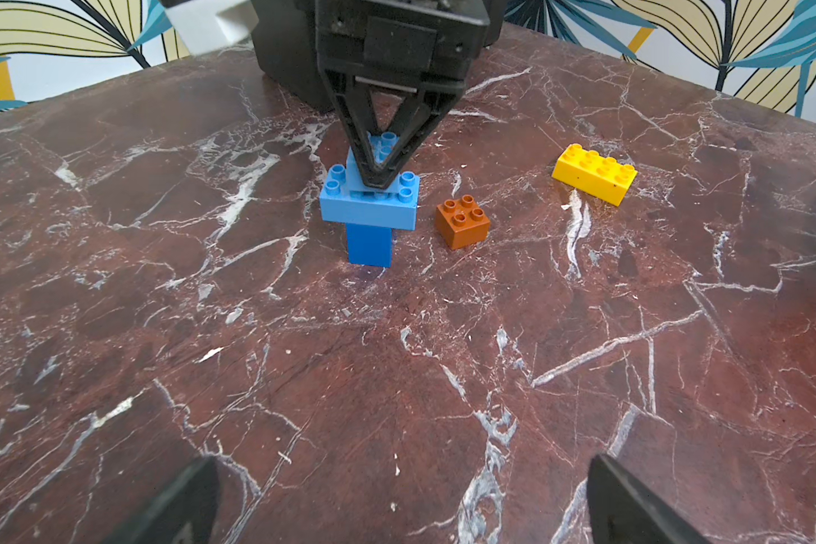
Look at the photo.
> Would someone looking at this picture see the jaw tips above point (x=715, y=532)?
Yep
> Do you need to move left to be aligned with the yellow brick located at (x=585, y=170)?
Nope
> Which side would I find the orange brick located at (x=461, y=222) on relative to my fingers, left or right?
Right
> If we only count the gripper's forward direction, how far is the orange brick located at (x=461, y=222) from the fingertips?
20.4 cm
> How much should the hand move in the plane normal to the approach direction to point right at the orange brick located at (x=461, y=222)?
Right 4.8 cm / down 2.1 cm
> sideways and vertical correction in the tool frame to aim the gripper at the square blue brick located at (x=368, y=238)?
Left 2.2 cm / down 2.3 cm
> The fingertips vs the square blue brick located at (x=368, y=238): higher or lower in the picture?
Lower
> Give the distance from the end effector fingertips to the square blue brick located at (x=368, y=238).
18.4 cm
